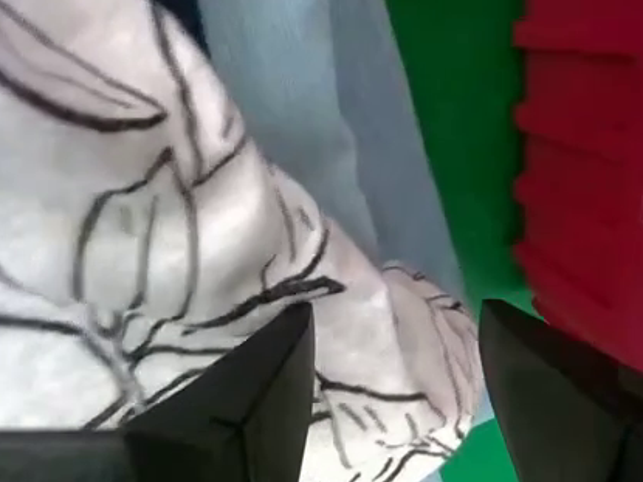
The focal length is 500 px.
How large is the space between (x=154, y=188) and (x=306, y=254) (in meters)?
0.033

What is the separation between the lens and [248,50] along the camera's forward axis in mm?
105

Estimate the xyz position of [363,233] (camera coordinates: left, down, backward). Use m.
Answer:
(-0.012, -0.002, -0.143)

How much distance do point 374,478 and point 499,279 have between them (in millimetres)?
141

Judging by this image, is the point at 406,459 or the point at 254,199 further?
the point at 406,459

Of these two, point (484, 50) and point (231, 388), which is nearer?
point (231, 388)

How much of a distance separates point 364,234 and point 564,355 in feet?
0.244

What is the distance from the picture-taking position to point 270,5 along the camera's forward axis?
10.4cm

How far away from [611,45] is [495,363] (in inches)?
4.48

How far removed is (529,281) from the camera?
23.6cm

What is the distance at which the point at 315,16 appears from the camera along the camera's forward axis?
0.110 metres

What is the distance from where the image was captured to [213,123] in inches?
3.29

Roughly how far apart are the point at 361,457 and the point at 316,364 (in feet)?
0.089

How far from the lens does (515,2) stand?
0.190m

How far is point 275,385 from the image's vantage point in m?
0.075

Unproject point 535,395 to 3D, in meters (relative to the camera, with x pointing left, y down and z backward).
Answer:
(-0.034, 0.025, -0.079)

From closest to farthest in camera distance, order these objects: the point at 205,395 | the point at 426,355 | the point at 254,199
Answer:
the point at 205,395
the point at 254,199
the point at 426,355

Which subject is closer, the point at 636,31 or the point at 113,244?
the point at 113,244

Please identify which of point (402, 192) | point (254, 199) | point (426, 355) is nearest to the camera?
point (254, 199)

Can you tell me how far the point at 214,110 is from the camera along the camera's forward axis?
0.084 m

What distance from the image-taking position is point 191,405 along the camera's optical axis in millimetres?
63

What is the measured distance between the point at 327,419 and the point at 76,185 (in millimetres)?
70

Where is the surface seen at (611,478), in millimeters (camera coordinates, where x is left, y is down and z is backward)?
(-36, 30, -60)
